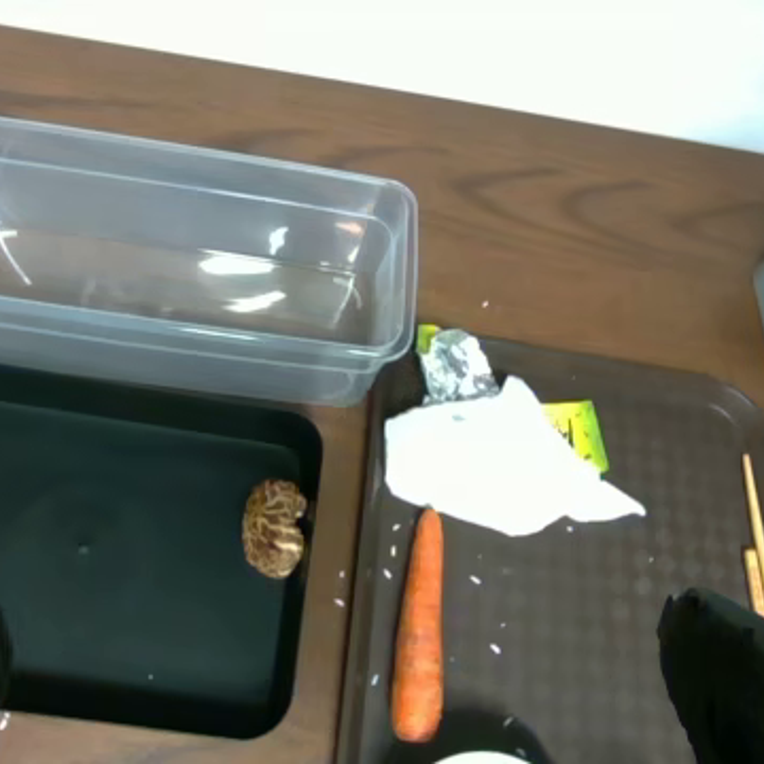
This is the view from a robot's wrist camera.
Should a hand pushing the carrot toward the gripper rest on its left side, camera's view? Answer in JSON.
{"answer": "no"}

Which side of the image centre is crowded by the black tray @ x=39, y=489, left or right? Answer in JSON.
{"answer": "left"}

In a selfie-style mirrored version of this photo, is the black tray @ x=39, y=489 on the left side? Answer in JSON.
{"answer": "no"}

